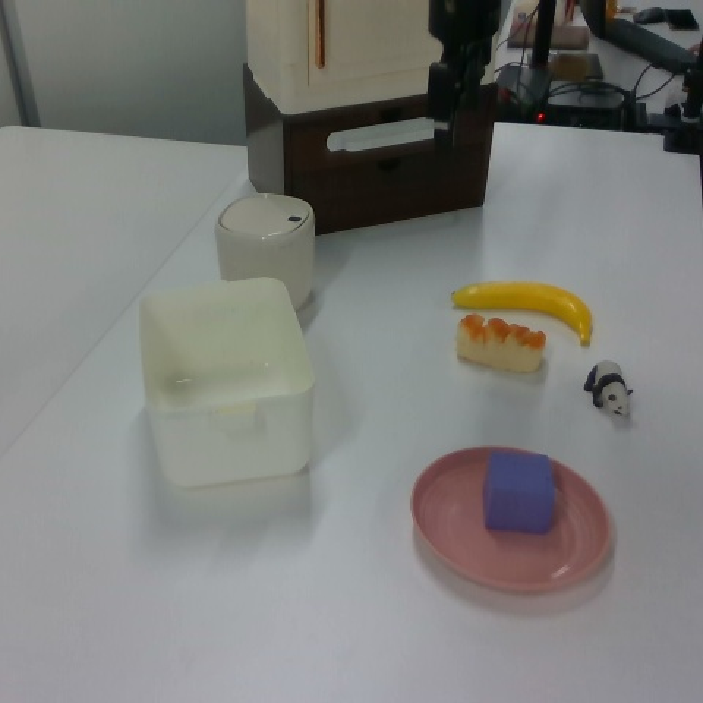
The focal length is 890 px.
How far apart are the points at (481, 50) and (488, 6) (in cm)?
6.8
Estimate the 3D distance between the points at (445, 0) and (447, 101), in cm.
10.0
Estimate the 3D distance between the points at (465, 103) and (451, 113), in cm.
10.7
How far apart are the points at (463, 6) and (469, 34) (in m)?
0.031
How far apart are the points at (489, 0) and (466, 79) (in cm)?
8.4
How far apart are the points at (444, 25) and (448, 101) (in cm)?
7.7
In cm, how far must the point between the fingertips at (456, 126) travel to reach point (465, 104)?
4.4
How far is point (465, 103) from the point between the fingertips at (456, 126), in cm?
4.5
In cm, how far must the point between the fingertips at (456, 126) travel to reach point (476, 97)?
4.8
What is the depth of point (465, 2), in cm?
90.6
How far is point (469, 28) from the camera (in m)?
0.921
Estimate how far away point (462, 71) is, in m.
0.957
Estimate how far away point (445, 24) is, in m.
0.927
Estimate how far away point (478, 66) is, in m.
1.005
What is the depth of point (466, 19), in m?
0.915
